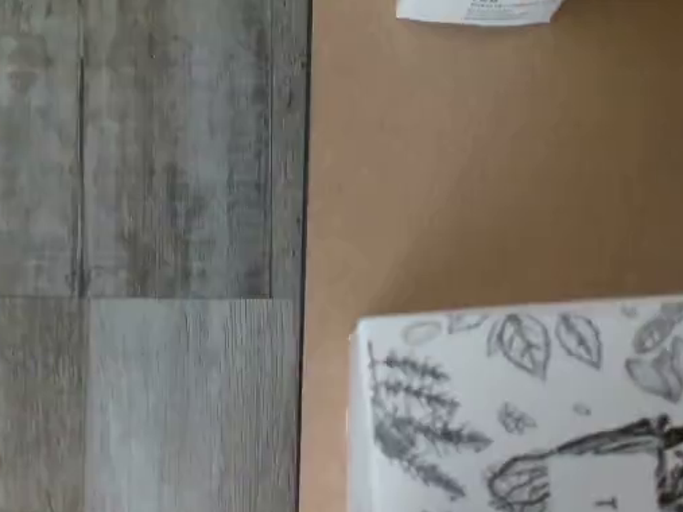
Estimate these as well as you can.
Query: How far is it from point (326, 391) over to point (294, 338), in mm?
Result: 77 mm
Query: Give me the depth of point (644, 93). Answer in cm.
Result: 30.9 cm
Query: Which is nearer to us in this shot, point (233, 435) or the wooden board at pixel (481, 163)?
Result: the wooden board at pixel (481, 163)
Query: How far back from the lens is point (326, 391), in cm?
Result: 29.5 cm
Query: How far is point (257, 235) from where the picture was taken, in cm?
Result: 37.4 cm
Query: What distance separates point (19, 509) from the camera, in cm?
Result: 35.6 cm
